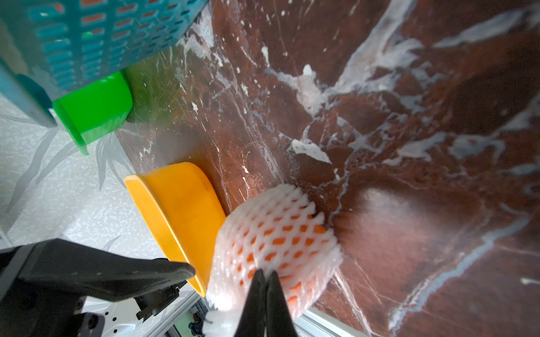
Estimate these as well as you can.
How far in front of the end effector tip, along its axis, is the blue basket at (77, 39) in centimeters?
Answer:
2.6 centimeters
What's the lateral misalignment of the yellow tray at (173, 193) relative to the jaws in centimeters?
Answer:
9.7 centimeters left
distance left right from fingers to the blue basket in centimeters?
Answer:
7.5 centimeters left
I'm the arm. In my wrist camera, how far is the blue basket above or below where I'm pointing in centimeters?
Answer:
9.8 centimeters up
